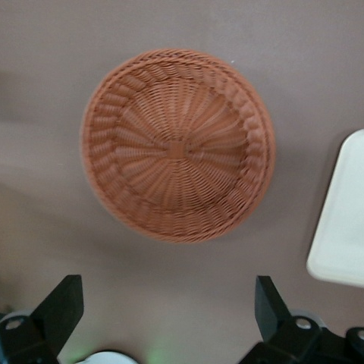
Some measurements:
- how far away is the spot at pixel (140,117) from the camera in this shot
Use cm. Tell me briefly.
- Depth: 47.3 cm.
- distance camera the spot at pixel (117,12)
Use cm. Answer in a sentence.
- That's 44.2 cm.
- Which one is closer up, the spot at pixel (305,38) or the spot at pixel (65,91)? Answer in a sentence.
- The spot at pixel (305,38) is closer.
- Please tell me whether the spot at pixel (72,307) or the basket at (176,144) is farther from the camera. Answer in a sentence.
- That's the basket at (176,144).
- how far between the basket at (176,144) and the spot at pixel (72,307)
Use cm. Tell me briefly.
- About 35.9 cm apart.
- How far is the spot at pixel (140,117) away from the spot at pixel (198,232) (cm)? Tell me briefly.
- Best guess: 20.6 cm.
